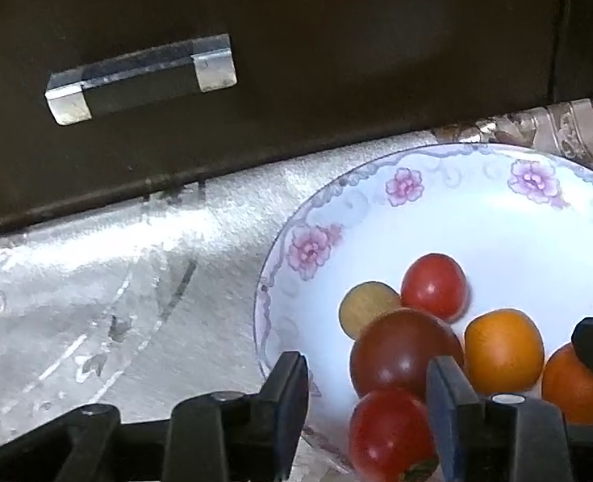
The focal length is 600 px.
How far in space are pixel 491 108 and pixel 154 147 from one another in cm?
18.9

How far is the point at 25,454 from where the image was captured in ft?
0.273

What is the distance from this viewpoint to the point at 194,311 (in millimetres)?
280

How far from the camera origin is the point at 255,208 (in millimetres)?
310

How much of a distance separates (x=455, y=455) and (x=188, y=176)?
0.246 meters

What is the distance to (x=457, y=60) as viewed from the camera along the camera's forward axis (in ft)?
0.990

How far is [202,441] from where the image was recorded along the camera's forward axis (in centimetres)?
8.8

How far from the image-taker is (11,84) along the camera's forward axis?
263 millimetres

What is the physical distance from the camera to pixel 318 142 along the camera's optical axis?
0.320m

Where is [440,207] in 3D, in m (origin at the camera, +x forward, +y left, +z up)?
(0.285, -0.069, 0.016)

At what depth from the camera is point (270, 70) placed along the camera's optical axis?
287 millimetres

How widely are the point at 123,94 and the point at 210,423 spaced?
0.675 feet

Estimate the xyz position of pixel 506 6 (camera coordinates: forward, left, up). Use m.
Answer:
(0.284, -0.108, 0.123)

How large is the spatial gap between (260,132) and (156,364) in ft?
0.424

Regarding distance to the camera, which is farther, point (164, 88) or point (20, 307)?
point (20, 307)

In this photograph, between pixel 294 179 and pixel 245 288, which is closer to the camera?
pixel 245 288

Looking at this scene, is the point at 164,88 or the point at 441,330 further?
the point at 164,88
